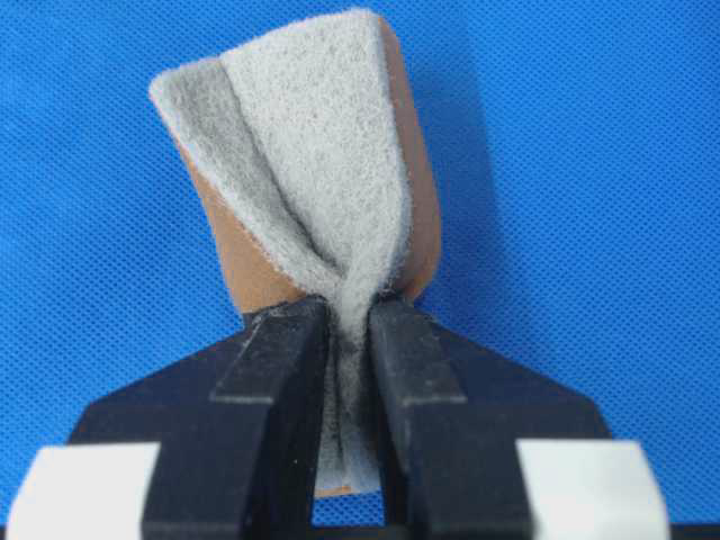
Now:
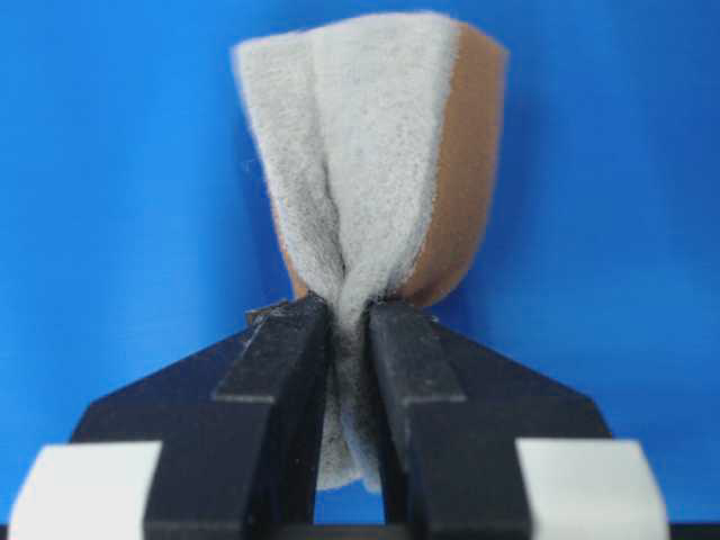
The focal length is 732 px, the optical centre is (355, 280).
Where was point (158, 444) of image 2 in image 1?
on the gripper
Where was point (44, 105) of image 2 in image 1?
hidden
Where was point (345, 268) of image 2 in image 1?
moved
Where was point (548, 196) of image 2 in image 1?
out of view
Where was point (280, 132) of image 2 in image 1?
moved
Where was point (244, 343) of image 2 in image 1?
on the gripper
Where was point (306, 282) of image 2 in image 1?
moved
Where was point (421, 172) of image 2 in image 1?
moved
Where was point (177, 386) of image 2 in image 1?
on the gripper
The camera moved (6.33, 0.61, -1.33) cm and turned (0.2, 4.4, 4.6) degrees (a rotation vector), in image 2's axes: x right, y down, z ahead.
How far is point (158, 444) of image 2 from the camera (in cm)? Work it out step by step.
In image 1: it moves with the camera, so can't triangulate
Depth ≈ 7.3 cm
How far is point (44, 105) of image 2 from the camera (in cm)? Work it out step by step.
In image 1: hidden, so can't triangulate
Depth ≈ 19.0 cm
